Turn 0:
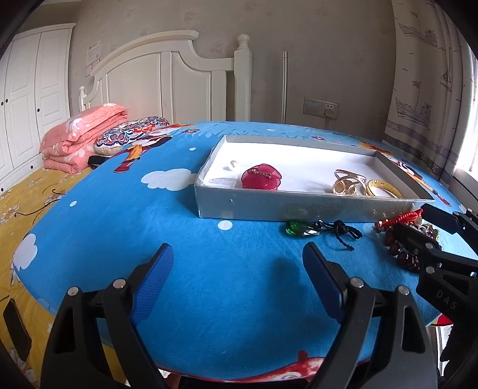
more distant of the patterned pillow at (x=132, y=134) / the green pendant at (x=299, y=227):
patterned pillow
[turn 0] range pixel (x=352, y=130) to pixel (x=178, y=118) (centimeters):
96
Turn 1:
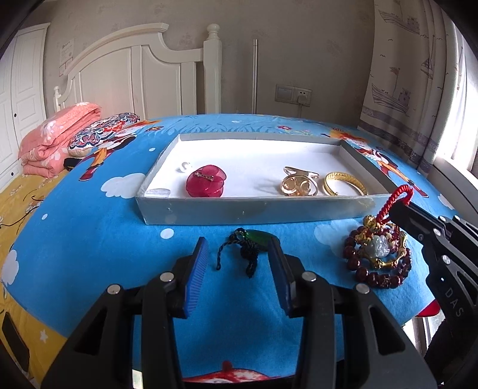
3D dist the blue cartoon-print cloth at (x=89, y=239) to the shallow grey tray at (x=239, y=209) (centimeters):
16
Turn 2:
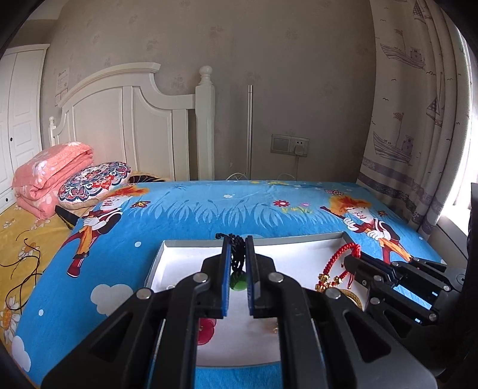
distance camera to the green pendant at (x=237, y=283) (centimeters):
11
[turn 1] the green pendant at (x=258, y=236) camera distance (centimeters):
15
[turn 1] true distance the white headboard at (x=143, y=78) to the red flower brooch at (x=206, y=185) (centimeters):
99
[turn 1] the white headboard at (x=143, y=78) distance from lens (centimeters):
76
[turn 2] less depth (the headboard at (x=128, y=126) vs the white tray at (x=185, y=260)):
white tray
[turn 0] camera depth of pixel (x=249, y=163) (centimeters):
26
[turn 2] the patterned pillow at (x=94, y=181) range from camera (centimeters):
55
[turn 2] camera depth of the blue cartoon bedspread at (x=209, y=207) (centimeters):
41
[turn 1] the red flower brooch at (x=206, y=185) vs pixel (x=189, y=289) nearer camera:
pixel (x=189, y=289)
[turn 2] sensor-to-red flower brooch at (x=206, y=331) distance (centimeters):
14
